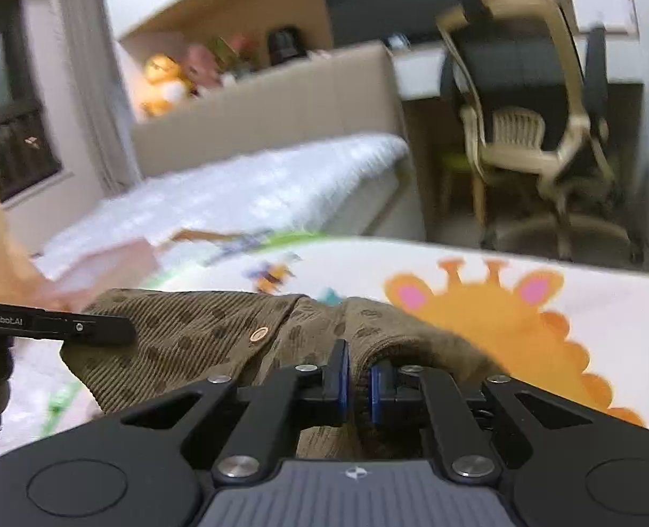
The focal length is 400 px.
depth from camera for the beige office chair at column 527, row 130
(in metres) 0.98
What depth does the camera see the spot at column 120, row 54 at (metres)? 1.75
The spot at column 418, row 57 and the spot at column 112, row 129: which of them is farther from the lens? spot at column 112, row 129
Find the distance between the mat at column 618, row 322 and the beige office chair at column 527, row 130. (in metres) 0.89
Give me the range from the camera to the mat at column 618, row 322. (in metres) 0.27
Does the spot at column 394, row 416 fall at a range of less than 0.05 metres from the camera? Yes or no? no
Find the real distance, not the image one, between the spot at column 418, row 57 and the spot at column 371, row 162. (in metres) 0.51
